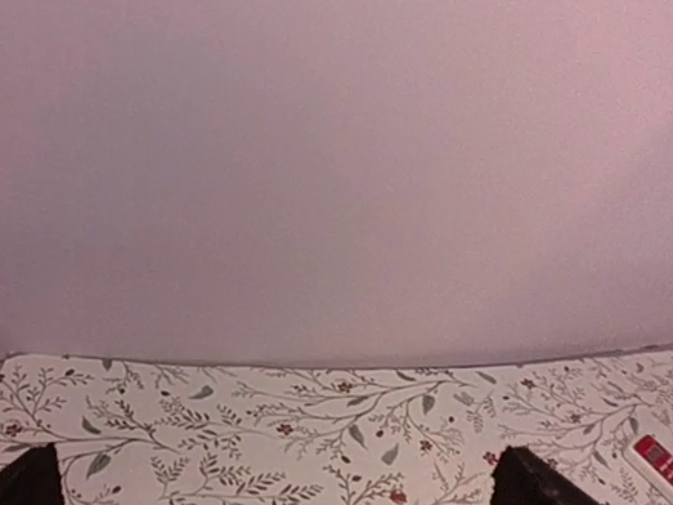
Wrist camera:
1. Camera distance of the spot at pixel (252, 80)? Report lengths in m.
0.405 metres
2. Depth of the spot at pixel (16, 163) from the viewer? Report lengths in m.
0.386 metres
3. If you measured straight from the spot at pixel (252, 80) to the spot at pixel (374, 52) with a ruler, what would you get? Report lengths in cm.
10.6 centimetres
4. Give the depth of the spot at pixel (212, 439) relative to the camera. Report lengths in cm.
45.8 centimetres
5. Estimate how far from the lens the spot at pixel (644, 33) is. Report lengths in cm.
46.5 centimetres
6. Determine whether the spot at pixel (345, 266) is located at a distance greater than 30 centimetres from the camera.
yep
